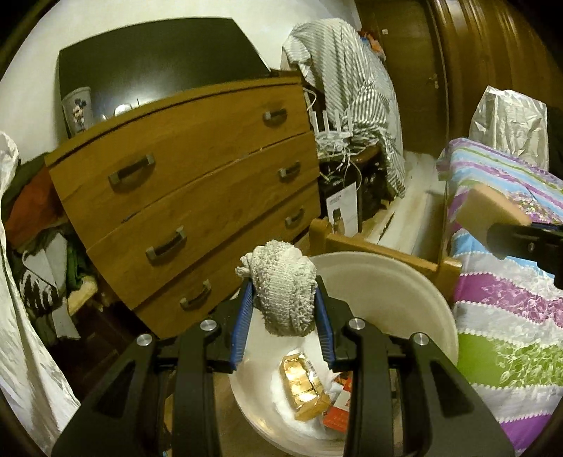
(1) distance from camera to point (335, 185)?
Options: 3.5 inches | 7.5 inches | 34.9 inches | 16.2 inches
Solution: 34.9 inches
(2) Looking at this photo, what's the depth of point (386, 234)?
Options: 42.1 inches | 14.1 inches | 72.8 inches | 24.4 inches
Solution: 42.1 inches
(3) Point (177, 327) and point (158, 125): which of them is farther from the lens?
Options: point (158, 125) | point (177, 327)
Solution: point (177, 327)
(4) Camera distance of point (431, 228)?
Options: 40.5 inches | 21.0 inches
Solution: 40.5 inches
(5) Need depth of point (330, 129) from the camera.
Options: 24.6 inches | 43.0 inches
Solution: 43.0 inches
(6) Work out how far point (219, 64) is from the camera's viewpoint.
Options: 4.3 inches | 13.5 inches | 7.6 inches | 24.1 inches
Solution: 24.1 inches
